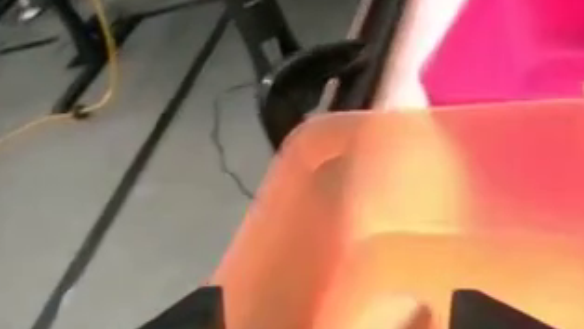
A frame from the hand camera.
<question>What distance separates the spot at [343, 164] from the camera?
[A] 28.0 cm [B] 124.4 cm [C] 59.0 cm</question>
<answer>A</answer>
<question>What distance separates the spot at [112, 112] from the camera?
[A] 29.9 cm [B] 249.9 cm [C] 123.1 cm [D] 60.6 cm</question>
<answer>B</answer>
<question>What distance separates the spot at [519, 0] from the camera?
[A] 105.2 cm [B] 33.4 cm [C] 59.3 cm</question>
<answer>B</answer>
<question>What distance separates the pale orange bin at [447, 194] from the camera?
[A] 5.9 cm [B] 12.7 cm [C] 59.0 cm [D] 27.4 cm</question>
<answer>D</answer>
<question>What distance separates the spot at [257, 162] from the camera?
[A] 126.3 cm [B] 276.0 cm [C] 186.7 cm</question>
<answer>C</answer>
